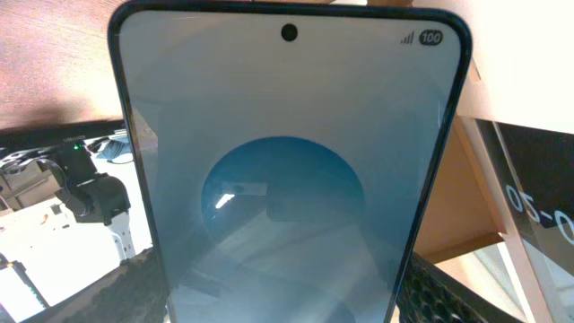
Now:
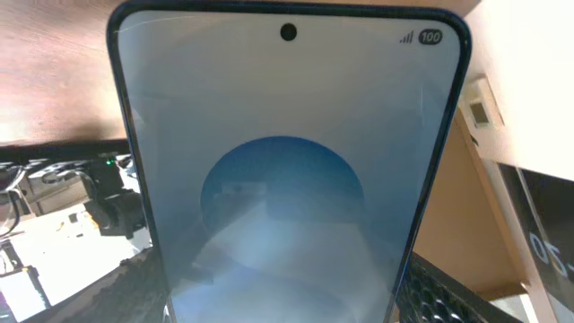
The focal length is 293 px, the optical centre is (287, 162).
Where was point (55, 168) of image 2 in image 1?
[15, 157]
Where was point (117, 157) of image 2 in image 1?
[85, 141]
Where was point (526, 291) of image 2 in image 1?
[502, 239]
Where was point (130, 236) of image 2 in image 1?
[108, 222]
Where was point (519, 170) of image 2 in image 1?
[495, 124]
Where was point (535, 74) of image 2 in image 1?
[510, 24]
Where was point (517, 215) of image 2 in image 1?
[494, 169]
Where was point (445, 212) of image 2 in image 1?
hidden
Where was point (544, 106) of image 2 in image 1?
[519, 56]
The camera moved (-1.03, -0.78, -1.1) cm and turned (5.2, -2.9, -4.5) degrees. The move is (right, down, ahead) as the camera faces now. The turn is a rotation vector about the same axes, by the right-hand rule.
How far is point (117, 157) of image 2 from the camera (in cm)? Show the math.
In image 1: (85, 141)
Lens distortion: small
With the camera's turn undone = (85, 141) rotated by (-5.2, 2.9, 4.5) degrees = (108, 153)
Disparity in x = 108 - 117 = -9 px, too small to triangulate
Depth ~ 55.3 cm
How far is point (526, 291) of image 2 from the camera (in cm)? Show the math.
In image 1: (502, 239)
Lens distortion: small
With the camera's turn undone = (502, 239) rotated by (-5.2, 2.9, 4.5) degrees = (525, 291)
Disparity in x = 525 - 526 = -1 px, too small to triangulate
Depth ~ 90.3 cm
